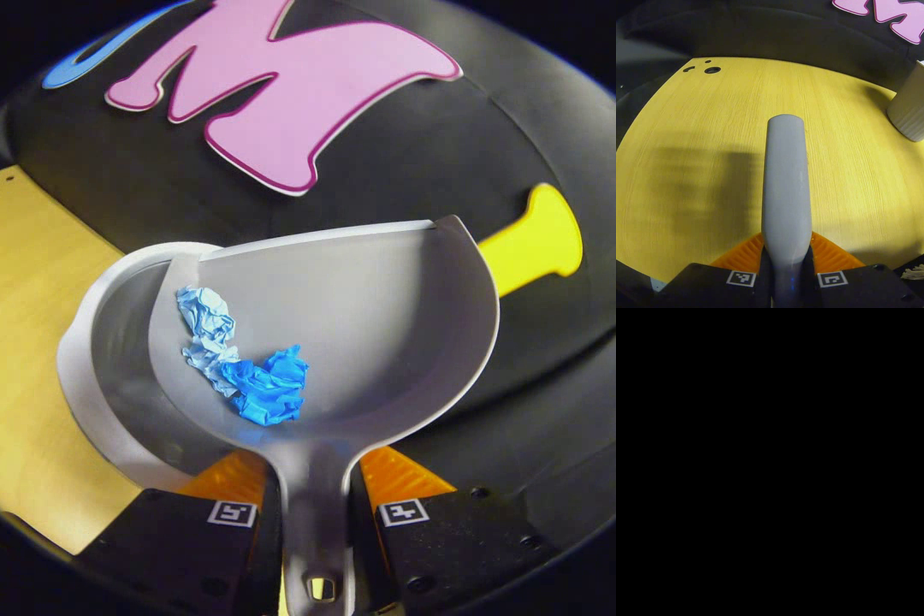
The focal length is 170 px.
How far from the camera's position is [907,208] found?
0.199 meters

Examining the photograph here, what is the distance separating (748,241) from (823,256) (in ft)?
0.190

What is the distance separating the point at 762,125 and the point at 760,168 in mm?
89

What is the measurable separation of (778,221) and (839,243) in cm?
14.0

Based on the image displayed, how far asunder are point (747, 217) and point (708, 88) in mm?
305

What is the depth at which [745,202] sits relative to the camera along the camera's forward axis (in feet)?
0.639

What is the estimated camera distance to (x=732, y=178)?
21.2 centimetres

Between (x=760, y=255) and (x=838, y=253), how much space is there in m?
0.054

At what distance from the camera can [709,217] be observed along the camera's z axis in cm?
18.0

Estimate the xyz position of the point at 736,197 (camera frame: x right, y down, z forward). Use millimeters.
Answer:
(-43, 62, 197)

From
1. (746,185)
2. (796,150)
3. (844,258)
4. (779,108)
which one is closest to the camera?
(844,258)

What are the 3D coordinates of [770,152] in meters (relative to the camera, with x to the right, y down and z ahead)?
(0.000, -0.002, 0.128)

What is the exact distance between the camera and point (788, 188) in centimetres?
11.0

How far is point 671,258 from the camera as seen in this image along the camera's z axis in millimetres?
139

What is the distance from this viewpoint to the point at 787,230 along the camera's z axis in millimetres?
97

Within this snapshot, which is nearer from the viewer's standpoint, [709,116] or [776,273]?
[776,273]

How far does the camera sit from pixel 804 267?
7.9 centimetres

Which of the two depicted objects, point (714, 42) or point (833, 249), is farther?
point (714, 42)

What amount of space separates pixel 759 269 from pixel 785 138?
11.3 centimetres

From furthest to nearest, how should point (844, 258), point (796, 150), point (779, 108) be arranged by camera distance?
point (779, 108) > point (796, 150) > point (844, 258)

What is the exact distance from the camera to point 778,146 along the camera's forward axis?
0.425ft

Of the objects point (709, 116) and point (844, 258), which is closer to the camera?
point (844, 258)

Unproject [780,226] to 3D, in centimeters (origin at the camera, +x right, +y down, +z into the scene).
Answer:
(0.6, 5.4, 9.9)
